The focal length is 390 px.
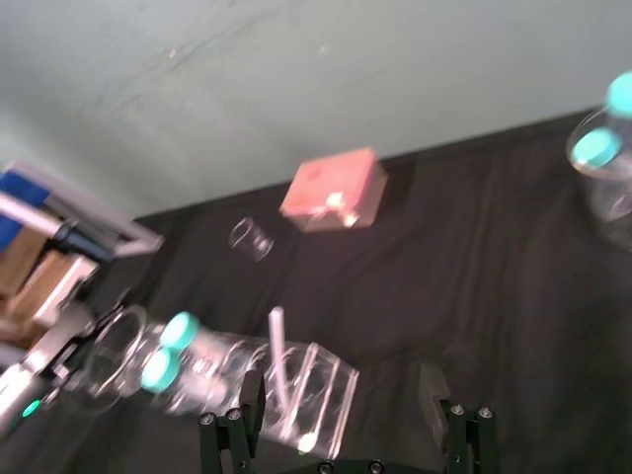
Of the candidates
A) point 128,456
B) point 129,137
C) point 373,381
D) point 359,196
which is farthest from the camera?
point 129,137

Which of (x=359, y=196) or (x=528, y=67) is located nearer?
(x=359, y=196)

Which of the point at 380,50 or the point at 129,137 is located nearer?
the point at 380,50

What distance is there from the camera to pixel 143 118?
1.08m

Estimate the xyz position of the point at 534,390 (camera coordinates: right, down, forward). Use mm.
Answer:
(159, 109, 285)

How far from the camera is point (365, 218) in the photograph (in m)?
0.47

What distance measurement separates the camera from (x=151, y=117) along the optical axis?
1.06 m

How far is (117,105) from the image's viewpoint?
105.6cm

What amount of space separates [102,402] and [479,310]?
0.57 meters

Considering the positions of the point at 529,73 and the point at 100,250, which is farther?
the point at 100,250

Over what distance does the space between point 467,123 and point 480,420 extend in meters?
0.76

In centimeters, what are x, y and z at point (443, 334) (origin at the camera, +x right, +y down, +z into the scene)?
(11.2, 8.2, 35.1)

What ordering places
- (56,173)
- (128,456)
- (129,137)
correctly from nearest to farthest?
(128,456), (129,137), (56,173)

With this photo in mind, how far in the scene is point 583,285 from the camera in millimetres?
307

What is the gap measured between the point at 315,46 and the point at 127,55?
0.47m

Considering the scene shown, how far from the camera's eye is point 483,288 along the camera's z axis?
354 mm

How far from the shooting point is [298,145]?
3.264 ft

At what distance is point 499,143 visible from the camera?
17.28 inches

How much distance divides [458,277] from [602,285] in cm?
11.4

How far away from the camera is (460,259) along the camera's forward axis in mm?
385

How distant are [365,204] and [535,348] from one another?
0.24 m

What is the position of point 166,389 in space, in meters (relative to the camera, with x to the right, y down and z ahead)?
(-0.139, 0.133, 0.350)

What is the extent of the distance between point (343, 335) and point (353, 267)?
86 millimetres
